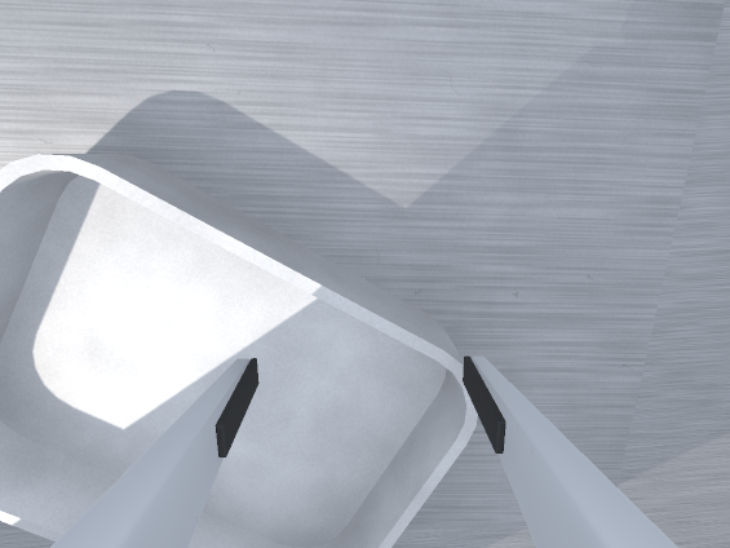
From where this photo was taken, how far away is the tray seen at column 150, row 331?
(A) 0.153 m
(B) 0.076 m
(A)
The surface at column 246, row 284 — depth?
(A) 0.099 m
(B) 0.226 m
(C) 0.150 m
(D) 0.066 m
(C)
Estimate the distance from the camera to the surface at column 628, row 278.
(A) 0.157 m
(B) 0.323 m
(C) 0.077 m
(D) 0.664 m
(A)
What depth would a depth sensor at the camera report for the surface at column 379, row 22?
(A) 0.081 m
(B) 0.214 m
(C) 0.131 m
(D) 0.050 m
(C)
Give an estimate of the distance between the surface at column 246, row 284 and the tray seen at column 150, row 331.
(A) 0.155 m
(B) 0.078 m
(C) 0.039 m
(C)
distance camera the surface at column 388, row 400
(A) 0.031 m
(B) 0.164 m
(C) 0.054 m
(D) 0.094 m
(B)
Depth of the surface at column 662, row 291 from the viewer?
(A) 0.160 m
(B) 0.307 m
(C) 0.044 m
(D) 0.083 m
(A)
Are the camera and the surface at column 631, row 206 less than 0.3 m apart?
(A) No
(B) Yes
(B)
